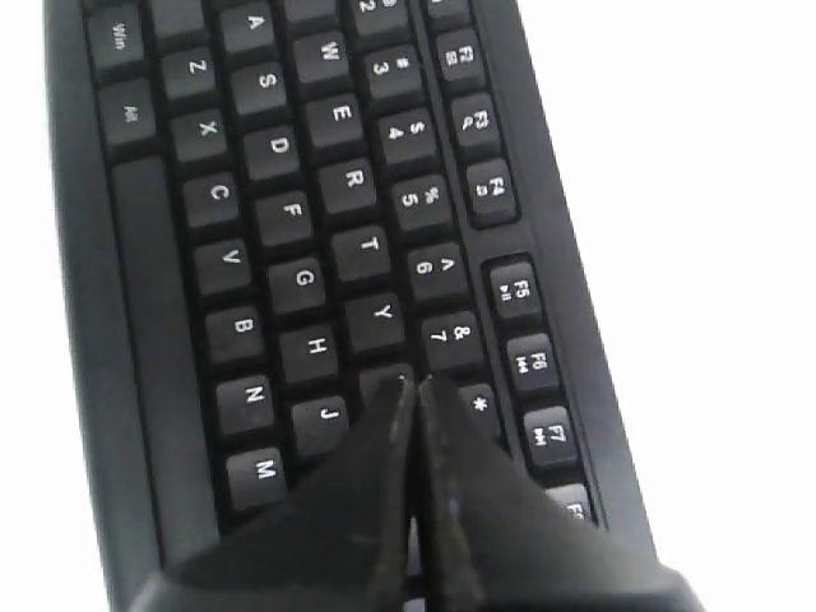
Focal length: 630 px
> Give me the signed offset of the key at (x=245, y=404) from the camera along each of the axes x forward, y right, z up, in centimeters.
(16.5, -4.2, -3.3)
